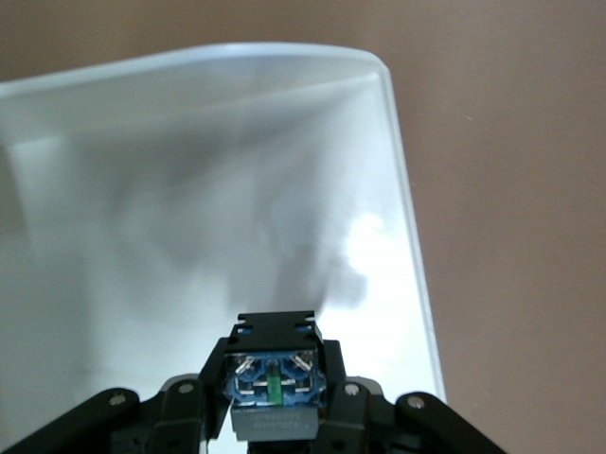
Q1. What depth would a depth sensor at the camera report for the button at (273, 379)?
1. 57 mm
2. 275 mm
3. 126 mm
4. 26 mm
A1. 3.

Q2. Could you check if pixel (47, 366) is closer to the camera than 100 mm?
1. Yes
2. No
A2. 2.

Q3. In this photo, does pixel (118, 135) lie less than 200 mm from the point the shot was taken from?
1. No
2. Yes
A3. 1.

